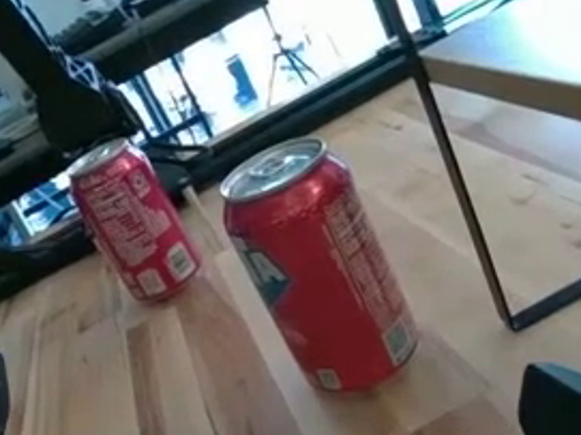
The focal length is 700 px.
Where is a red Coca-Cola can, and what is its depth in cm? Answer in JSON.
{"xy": [127, 211], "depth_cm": 52.7}
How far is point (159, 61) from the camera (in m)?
1.122
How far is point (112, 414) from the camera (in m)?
0.459
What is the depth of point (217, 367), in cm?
44.8
